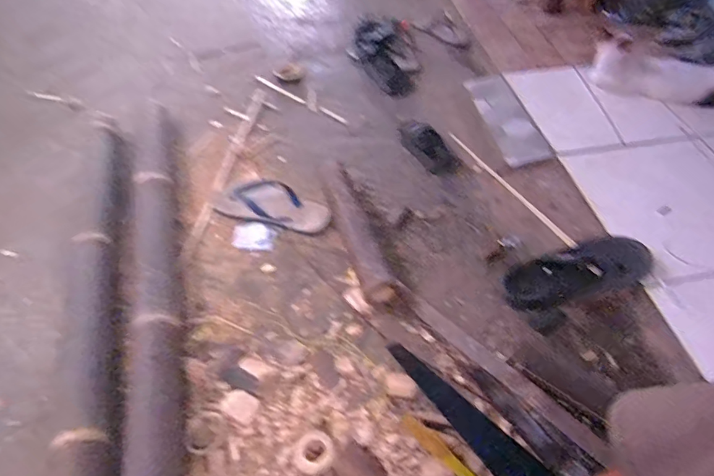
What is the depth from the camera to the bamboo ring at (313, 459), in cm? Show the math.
Edges: (314, 430), (314, 475)
Physical size parallel to the image plane ≈ 6.7 cm
Size in pixels = 475 - 430 = 45 px
Focal length ≈ 450 px
Depth = focal length × physical size / size in pixels = 450 × 6.7 / 45 = 67.0 cm
